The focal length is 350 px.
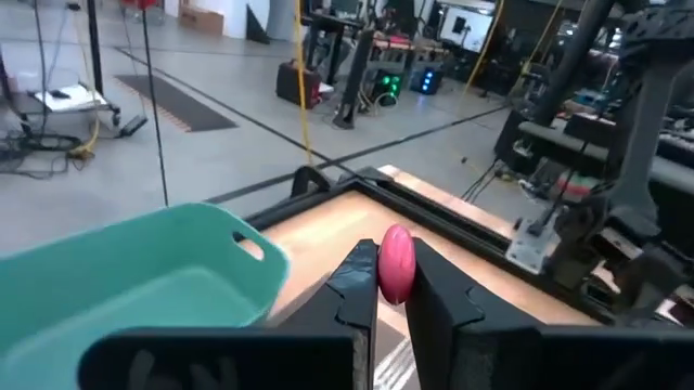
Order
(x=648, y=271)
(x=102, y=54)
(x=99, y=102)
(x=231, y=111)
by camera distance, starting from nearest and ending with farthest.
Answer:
(x=648, y=271), (x=99, y=102), (x=231, y=111), (x=102, y=54)

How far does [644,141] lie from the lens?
423 mm

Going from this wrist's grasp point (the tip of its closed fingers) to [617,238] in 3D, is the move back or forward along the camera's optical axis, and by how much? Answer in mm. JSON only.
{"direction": "forward", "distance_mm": 192}

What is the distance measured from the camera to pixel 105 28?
4588mm

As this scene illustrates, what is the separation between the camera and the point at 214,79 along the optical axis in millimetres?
4167

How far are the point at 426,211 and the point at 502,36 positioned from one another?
18.835ft

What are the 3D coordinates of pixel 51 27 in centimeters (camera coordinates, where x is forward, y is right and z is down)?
(299.0, -255.6, -146.7)

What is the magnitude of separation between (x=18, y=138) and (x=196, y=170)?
99.1cm

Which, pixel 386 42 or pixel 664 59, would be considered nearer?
pixel 664 59

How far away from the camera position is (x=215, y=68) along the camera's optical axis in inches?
182.09

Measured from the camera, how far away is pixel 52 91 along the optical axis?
237.3 centimetres

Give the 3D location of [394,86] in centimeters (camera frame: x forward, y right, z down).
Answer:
(500.8, 63.5, -160.1)

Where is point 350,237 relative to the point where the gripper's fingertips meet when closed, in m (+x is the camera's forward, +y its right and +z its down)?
(0.407, -0.008, 0.038)

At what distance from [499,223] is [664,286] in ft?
1.250

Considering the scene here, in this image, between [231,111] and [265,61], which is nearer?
[231,111]

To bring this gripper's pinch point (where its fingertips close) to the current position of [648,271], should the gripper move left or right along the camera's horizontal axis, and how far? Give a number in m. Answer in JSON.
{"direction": "right", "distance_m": 0.219}

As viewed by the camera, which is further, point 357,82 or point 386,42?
point 386,42

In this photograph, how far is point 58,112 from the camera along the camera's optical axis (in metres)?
2.226

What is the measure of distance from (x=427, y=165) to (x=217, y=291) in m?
3.213

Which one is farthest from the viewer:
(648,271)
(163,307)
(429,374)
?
(163,307)

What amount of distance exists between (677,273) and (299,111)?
12.770 feet

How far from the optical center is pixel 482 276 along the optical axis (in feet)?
1.665

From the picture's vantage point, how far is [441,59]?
5732 millimetres

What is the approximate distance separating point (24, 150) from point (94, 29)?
0.997 m

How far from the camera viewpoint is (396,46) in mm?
4962

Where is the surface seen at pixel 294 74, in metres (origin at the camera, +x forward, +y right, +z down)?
(3.922, -0.615, -1.388)

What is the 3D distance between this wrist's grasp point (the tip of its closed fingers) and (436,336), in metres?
0.043
